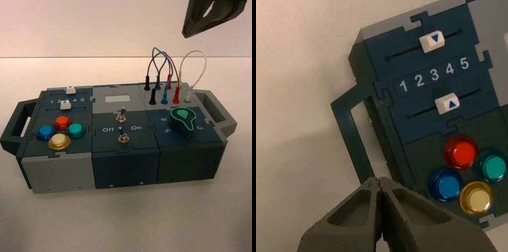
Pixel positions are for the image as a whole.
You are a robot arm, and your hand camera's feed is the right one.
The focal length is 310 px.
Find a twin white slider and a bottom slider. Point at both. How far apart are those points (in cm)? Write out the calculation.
Twin white slider: pixel (432, 41), depth ~ 25.9 cm
Bottom slider: pixel (447, 103), depth ~ 26.6 cm
Offset in the image plane ~ 5.4 cm
Depth offset = 26.6 - 25.9 = 0.7 cm
Straight-line distance = sqrt(offset in the image plane**2 + depth offset**2) = sqrt(5.4**2 + 0.7**2) = 5.4 cm
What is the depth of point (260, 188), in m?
0.358
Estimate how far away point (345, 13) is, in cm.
34.9
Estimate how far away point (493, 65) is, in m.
0.282
